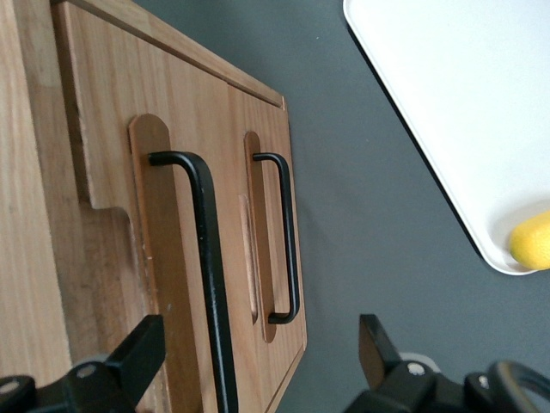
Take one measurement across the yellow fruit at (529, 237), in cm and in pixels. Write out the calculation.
Real span ≈ 5.0 cm
Endpoints: (529, 218), (529, 268)
Span in pixels = 268 - 218 = 50 px
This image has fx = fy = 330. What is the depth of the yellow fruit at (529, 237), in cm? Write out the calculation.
Depth = focal length × real span / span in pixels = 330 × 5.0 / 50 = 33.0 cm
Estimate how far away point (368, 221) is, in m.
0.42
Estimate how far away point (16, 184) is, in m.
0.13
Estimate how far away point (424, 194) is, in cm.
38.9
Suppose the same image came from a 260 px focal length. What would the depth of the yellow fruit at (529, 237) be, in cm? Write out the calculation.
Depth = focal length × real span / span in pixels = 260 × 5.0 / 50 = 26.0 cm
